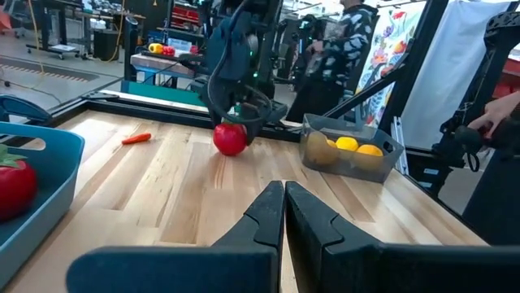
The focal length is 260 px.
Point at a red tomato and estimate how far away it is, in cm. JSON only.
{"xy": [230, 137], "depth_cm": 49.8}
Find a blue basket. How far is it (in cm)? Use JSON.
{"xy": [54, 162], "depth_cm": 29.4}
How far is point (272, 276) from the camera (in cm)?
3.6
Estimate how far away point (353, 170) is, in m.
0.535
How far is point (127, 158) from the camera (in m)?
0.425
